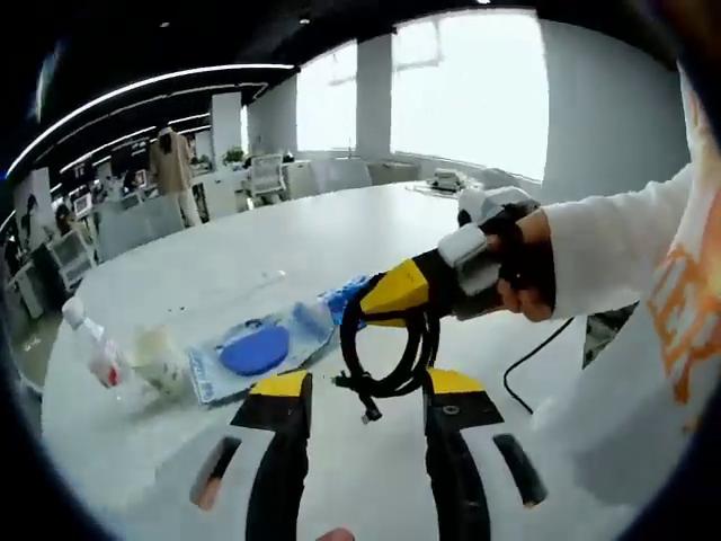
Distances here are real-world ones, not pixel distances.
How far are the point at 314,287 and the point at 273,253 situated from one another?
0.20 m

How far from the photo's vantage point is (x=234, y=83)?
133.94 inches

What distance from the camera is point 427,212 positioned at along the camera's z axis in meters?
0.92

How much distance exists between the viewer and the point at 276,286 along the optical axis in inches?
17.58

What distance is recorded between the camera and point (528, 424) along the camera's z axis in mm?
197

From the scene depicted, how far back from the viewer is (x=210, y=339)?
29.5cm

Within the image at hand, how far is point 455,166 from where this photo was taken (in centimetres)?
209.6

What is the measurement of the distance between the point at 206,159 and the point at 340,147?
3.71m

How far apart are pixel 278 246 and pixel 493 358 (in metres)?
0.56

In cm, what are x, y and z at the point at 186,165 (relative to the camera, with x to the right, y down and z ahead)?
(-191.8, -108.6, 180.4)

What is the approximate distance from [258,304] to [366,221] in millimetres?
495

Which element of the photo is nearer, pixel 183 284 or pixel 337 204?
pixel 183 284

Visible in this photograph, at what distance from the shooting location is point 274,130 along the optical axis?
4440 mm

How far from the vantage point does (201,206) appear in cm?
244.8

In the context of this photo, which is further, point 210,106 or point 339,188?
point 210,106

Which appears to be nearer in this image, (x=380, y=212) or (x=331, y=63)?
(x=380, y=212)

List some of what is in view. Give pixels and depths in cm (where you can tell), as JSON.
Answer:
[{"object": "white table", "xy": [338, 231], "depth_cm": 70.7}, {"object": "wipes pack", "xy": [255, 352], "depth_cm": 28.7}, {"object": "water bottle", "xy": [91, 349]}, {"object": "paper cup", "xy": [161, 360]}]

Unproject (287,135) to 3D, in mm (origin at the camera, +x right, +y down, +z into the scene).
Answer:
(-1629, -2692, 4141)
